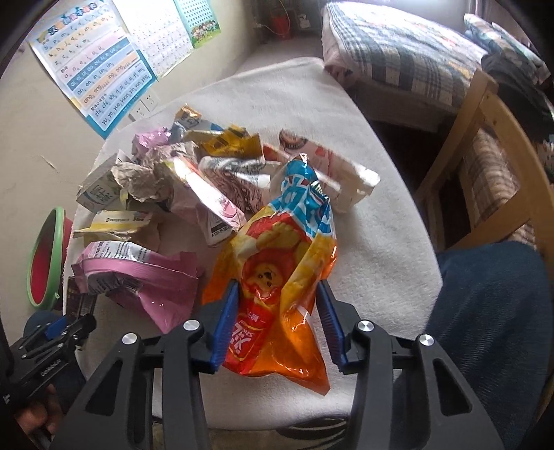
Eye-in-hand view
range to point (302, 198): 115 mm
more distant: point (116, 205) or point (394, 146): Point (394, 146)
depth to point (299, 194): 116 mm
